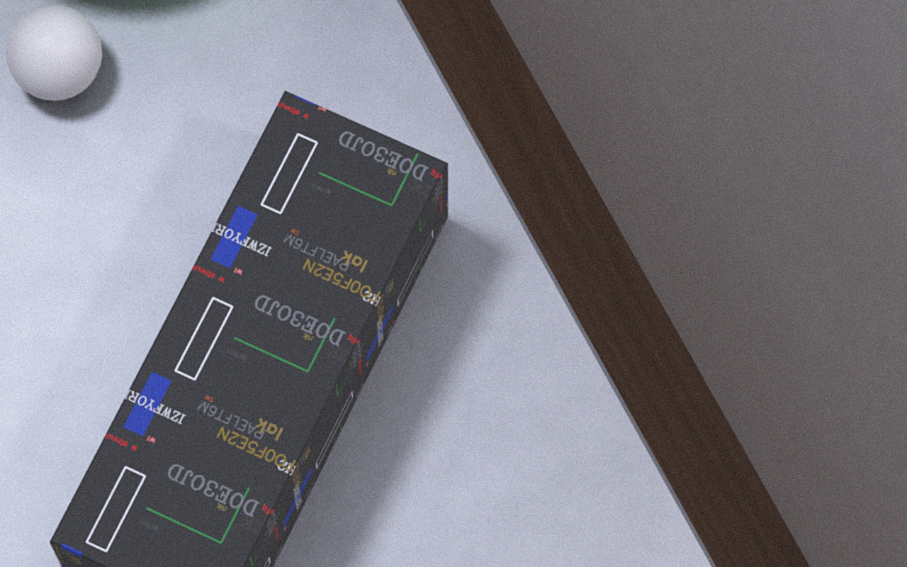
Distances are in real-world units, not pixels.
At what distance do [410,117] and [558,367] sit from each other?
12.5cm

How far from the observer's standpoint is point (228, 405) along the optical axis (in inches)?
51.74

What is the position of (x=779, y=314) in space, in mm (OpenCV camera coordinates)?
(200, 19, 2076)

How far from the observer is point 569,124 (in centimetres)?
240.3

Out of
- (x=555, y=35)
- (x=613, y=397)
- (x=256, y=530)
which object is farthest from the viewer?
(x=555, y=35)

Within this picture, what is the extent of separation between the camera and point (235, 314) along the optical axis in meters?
1.325

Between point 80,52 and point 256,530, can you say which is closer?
point 256,530

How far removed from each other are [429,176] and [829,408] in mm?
773

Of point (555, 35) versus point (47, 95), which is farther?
point (555, 35)

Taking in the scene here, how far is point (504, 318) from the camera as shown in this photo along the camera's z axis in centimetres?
139.6

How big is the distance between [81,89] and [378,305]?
171 mm

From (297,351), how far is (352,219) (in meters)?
0.058

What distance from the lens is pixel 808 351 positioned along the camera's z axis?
2.051m

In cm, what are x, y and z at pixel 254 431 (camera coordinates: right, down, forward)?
(-7.7, 5.7, 131.1)

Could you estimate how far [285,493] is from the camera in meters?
1.313

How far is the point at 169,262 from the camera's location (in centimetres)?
140.3

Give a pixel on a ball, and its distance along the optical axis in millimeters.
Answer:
[53, 52], 1391 millimeters

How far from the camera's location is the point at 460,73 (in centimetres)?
244.5
